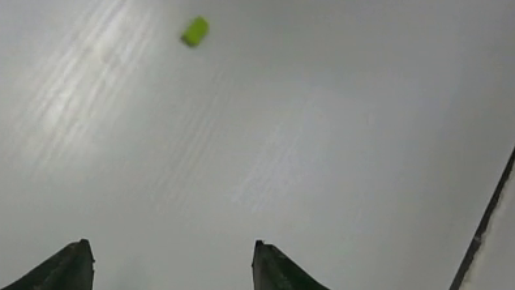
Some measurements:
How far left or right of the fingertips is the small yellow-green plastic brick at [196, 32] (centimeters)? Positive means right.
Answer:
1.0
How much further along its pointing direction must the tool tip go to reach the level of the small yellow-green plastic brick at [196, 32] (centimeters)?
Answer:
19.7
